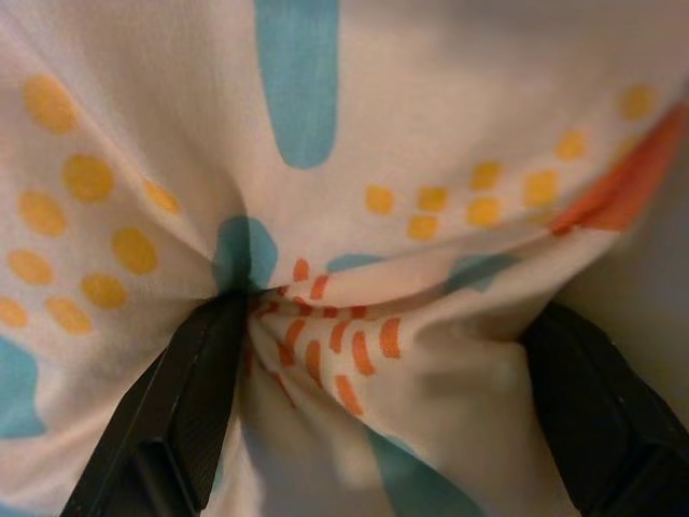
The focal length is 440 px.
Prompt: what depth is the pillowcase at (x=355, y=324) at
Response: About 9.5 cm from the camera.

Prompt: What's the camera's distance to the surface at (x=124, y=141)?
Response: Its depth is about 6.7 cm.

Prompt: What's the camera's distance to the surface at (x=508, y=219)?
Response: 7.4 cm from the camera.

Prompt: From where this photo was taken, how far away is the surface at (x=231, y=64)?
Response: The surface at (x=231, y=64) sits about 6.4 cm away.

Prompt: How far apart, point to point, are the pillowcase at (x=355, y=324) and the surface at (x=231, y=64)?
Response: Estimated: 5.7 cm.

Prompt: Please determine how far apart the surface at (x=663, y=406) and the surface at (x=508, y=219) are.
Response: About 4.0 cm.

